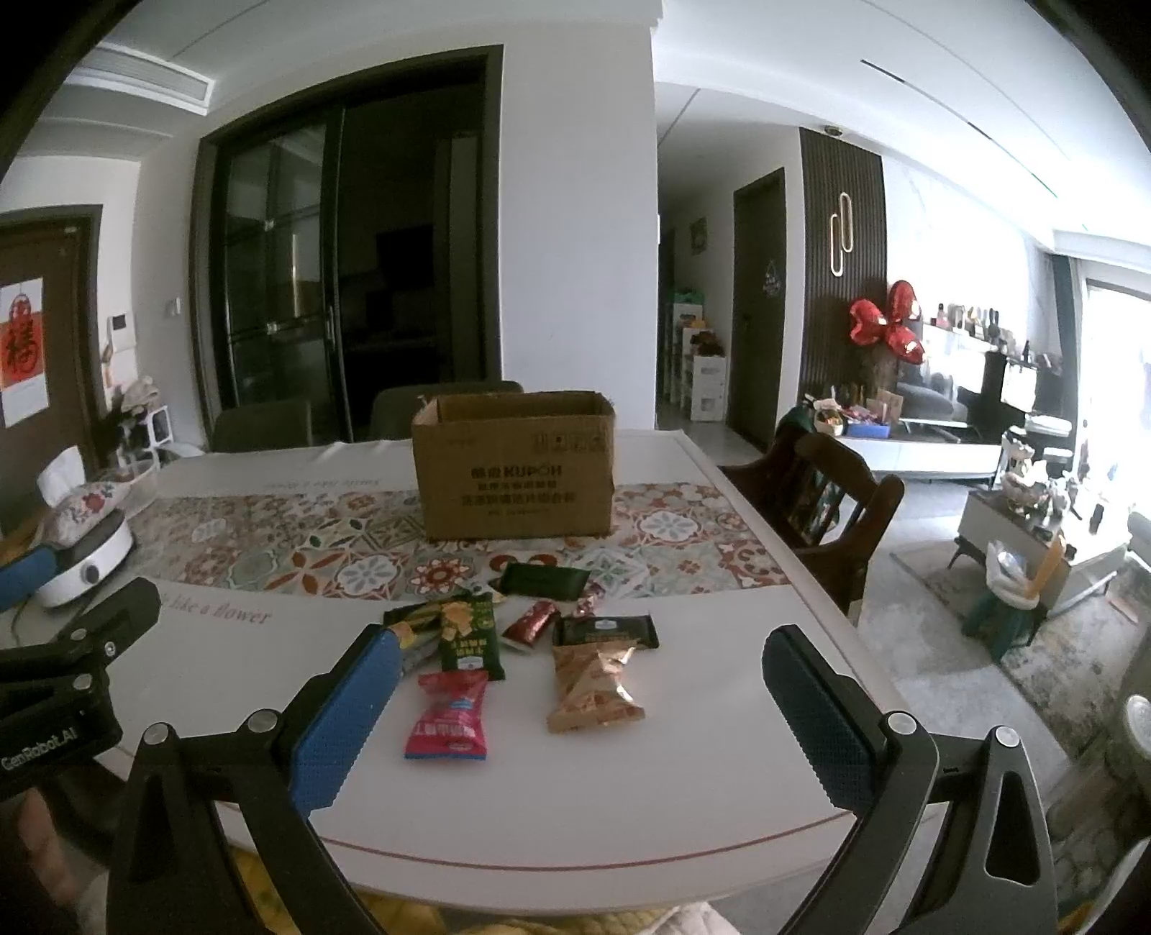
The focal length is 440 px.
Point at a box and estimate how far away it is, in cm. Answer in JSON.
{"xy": [505, 465], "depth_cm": 49.3}
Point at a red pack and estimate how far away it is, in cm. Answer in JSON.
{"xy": [449, 731], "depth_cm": 26.0}
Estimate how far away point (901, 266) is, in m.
2.114
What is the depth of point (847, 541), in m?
0.562
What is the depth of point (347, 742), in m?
0.072
